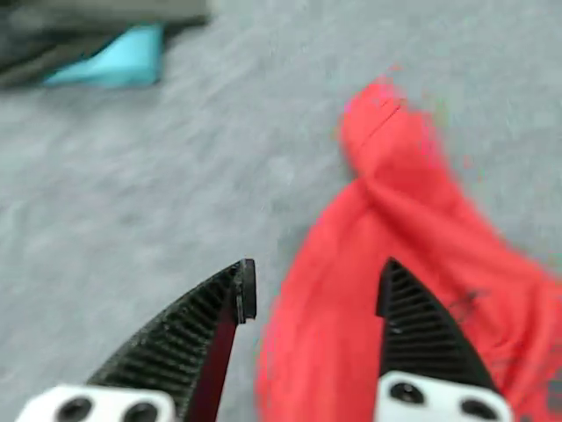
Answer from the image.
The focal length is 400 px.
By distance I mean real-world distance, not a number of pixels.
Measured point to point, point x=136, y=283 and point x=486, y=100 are 0.219 m apart.
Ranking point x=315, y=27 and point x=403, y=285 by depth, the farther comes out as point x=315, y=27.
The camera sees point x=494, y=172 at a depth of 0.229 m.
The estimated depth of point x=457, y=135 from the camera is 0.229 m.
